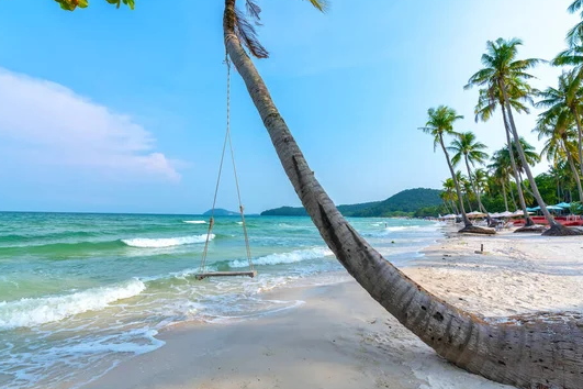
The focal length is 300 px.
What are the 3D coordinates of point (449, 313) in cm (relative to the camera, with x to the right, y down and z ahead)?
(128, 96, 248)

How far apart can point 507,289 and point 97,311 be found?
7.81 meters

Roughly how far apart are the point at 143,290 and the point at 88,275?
3.32 metres

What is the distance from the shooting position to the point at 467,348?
245 cm

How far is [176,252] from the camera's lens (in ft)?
52.0

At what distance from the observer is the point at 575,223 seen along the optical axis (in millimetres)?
21256

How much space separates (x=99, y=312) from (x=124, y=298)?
0.97 m

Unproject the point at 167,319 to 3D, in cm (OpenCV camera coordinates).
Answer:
(-210, 211, 529)

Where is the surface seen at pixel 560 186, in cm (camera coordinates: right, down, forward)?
(3964, -124, 4406)

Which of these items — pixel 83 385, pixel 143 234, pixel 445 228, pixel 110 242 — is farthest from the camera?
pixel 445 228

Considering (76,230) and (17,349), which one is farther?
(76,230)

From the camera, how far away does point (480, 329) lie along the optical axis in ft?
8.06

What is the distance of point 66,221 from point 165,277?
4020cm

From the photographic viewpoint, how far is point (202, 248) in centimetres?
1761

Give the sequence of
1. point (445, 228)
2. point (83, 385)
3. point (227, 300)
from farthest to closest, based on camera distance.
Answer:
1. point (445, 228)
2. point (227, 300)
3. point (83, 385)

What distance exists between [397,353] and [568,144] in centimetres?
3214

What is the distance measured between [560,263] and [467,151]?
81.8ft

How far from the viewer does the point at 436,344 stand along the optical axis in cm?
251

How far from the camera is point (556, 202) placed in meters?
45.7

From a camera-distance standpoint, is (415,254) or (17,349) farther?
(415,254)

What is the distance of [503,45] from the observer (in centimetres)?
1742

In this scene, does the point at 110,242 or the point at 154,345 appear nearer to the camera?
the point at 154,345

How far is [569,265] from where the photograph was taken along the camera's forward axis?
26.2 ft
